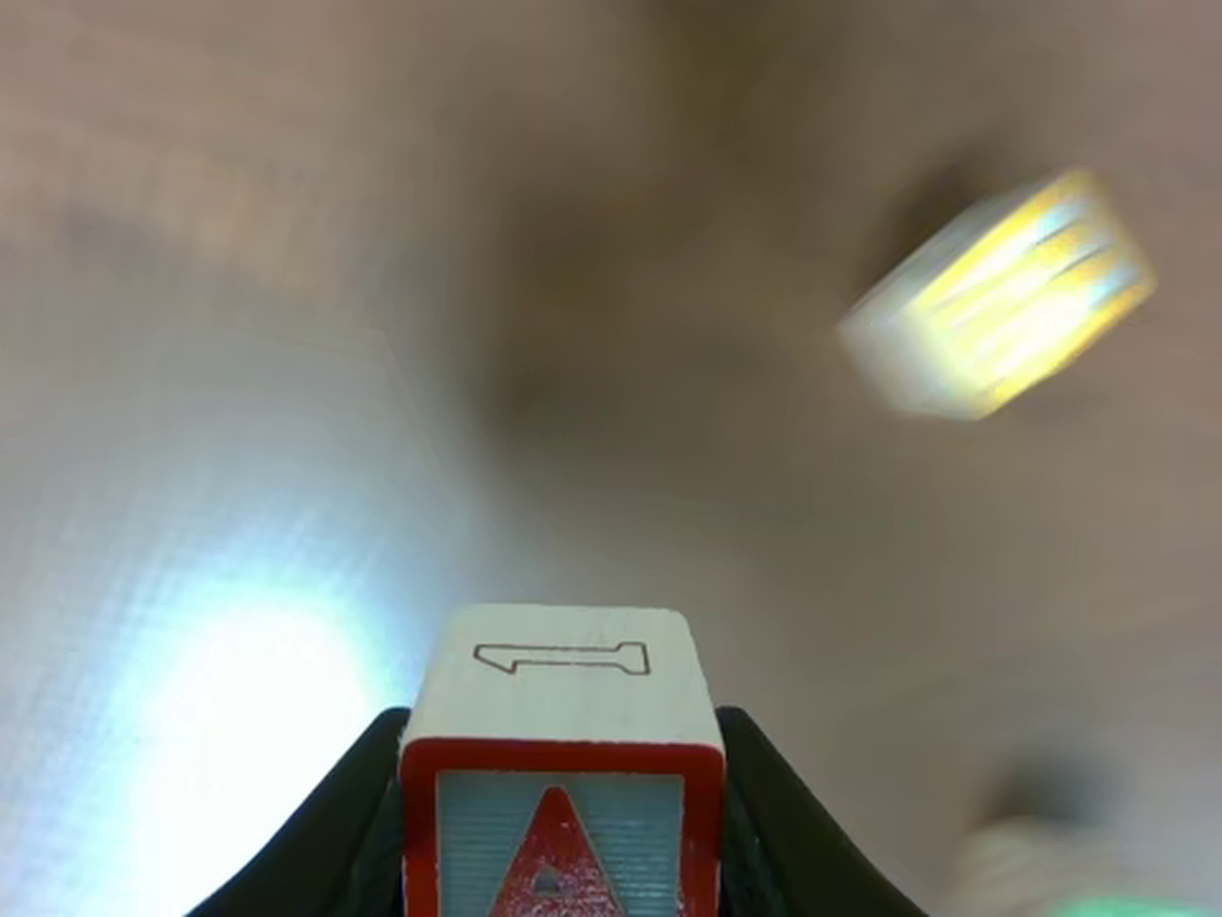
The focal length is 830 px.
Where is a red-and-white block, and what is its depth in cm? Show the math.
Position in the image: (561, 747)
Edge pixels: (400, 761), (724, 761)
Apparent span = 724 - 400 = 324 px
Physical span ≈ 2.9 cm
Distance from the camera = focal length * physical span / apparent span = 830 * 2.9 / 324 = 7.4 cm
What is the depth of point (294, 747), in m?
0.191
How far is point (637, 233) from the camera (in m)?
0.191
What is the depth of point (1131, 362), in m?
0.207
